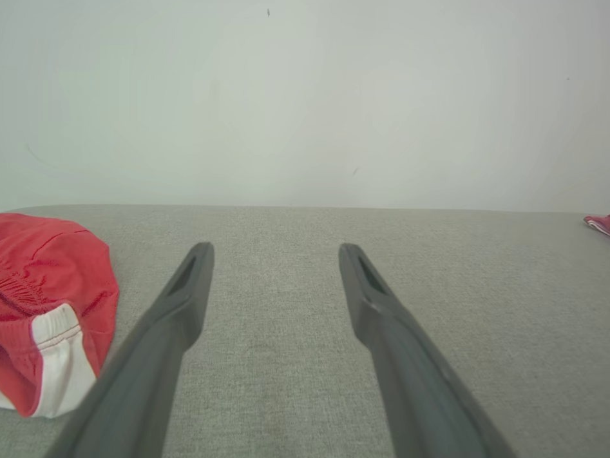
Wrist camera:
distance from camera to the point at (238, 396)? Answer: about 180 millimetres
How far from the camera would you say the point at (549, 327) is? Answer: about 267 millimetres
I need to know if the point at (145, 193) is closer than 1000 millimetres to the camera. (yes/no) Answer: yes
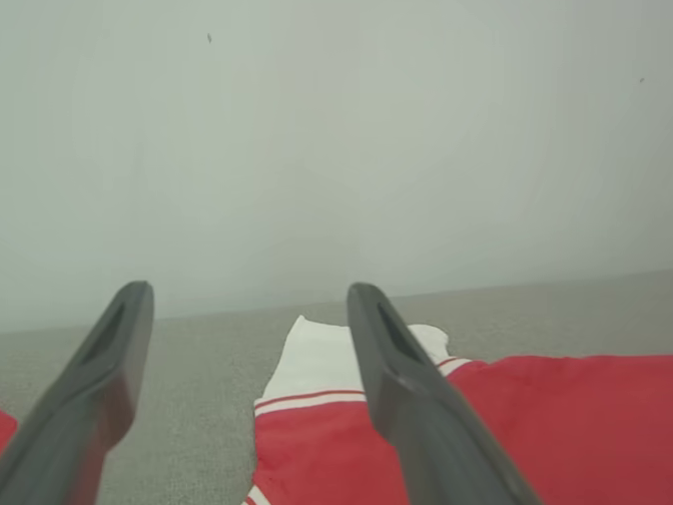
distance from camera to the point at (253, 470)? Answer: about 268 millimetres
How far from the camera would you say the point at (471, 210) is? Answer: about 710 millimetres
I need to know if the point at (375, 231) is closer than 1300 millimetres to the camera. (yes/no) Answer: yes
